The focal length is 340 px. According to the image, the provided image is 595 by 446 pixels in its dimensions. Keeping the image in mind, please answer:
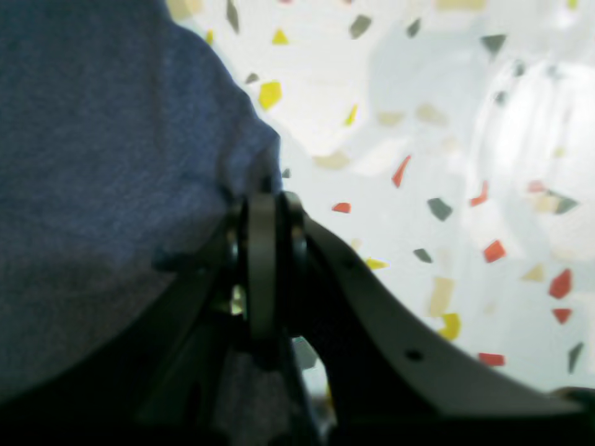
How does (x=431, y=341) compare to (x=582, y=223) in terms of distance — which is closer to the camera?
(x=431, y=341)

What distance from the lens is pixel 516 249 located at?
13.9 centimetres

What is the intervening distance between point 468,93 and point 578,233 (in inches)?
2.67

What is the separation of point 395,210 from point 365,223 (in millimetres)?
13

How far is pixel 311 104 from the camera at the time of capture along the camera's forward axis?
0.466 feet

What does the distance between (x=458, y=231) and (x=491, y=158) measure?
31mm

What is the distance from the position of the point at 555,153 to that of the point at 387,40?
0.08 meters

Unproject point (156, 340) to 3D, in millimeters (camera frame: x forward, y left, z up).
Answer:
(60, 26, -21)

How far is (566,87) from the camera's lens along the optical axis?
0.435 feet

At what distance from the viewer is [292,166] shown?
0.474 feet

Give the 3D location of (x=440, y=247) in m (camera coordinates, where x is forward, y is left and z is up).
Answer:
(0.142, -0.057, -0.010)

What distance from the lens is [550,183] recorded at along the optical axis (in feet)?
0.45

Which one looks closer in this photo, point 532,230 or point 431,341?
point 431,341

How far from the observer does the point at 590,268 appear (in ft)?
0.45

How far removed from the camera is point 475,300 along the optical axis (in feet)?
0.46

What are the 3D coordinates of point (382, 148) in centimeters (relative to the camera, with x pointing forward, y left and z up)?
(14.1, -3.4, 3.0)

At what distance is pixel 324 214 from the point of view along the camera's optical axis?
0.475 feet

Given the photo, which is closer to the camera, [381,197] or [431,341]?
[431,341]

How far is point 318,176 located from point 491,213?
0.07 meters

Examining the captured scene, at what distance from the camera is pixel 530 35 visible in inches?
5.21

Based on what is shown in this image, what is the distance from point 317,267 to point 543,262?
0.340ft
